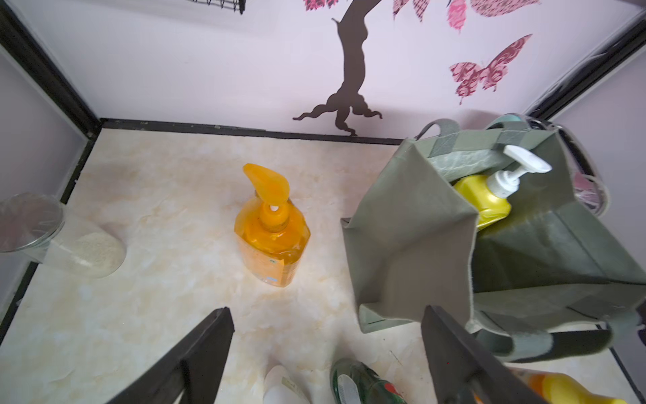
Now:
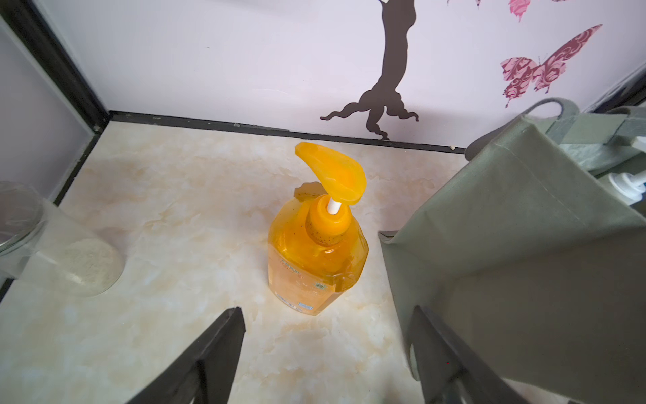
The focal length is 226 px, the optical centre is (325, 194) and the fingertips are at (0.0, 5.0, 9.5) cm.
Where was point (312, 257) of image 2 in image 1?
[265, 241]
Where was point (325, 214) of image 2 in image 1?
[268, 211]
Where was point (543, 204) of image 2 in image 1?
[427, 199]
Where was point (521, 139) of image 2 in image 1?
[409, 153]
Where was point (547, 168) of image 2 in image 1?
[425, 174]
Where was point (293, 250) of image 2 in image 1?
[251, 237]
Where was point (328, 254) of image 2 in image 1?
[278, 238]
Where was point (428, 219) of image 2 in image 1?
[369, 208]
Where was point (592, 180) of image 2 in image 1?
[446, 183]
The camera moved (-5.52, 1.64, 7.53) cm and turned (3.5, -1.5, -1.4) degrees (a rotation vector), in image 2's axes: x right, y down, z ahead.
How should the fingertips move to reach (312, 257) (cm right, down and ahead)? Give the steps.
In image 1: (265, 241)
Lens distortion: small
Without the rotation = (265, 241) rotated by (-3.5, 1.5, 1.4) degrees = (269, 254)
Disparity in x = 269 − 312 = -43 px
Pixels from centre = 269 − 325 = -56 px
Depth = (focal length × move right − pixels from centre × move ahead) / disparity = (226 × (-5.52) − (-56) × 7.53) / (-43) = (-1247.52 − (-421.68)) / (-43) = -825.84 / (-43) = 19.2 cm
Right of the camera ≈ -1.1 cm
Down from the camera ≈ 5.1 cm
Offset = (right, down, depth) − fingertips = (-1.1, 5.1, 19.2) − (0.0, 5.0, 9.5) = (-1.1, 0.1, 9.7) cm
Between the fingers? no
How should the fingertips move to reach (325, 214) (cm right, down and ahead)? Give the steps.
In image 1: (268, 211)
Lens distortion: small
Without the rotation = (268, 211) rotated by (-3.5, 1.5, 1.4) degrees = (273, 223)
Disparity in x = 273 − 325 = -52 px
Pixels from centre = 273 − 325 = -52 px
Depth = (focal length × move right − pixels from centre × move ahead) / disparity = (226 × (-5.52) − (-52) × 7.53) / (-52) = (-1247.52 − (-391.56)) / (-52) = -855.96 / (-52) = 16.5 cm
Right of the camera = (x − centre x) × depth / focal length = (325 − 325) × 16.5 / 226 = 0.0 cm
Down from the camera = (y − centre y) × depth / focal length = (214 − 194) × 16.5 / 226 = 1.5 cm
Offset = (right, down, depth) − fingertips = (0.0, 1.5, 16.5) − (0.0, 5.0, 9.5) = (0.0, -3.5, 7.0) cm
Between the fingers? no
